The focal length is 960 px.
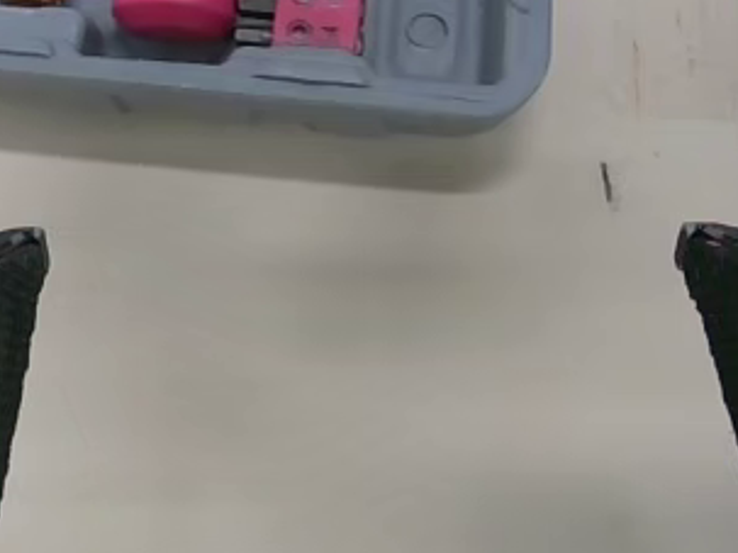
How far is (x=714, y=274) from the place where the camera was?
0.098 m

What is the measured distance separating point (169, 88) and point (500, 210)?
0.063m

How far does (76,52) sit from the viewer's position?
0.163 metres

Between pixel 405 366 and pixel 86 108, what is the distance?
0.075 m

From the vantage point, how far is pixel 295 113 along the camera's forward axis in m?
0.170

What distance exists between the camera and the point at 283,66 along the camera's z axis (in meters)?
0.164

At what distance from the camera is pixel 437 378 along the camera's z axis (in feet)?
0.557

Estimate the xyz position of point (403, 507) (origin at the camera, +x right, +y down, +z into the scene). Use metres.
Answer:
(0.005, 0.038, 0.166)

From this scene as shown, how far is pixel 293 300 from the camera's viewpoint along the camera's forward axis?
0.172m

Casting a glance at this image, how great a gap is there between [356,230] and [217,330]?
0.030m

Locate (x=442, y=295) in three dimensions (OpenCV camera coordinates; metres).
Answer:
(0.013, 0.003, 0.173)

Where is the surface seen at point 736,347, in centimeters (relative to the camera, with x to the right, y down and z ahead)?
(3.5, 0.6, 9.5)

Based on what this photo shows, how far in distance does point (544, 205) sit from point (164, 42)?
0.076 metres

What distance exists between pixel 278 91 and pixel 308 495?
6.8cm

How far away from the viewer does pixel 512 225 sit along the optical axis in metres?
0.176

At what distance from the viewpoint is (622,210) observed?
17.8cm

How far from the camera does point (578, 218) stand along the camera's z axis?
17.7 cm

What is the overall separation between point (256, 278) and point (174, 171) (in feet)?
0.084
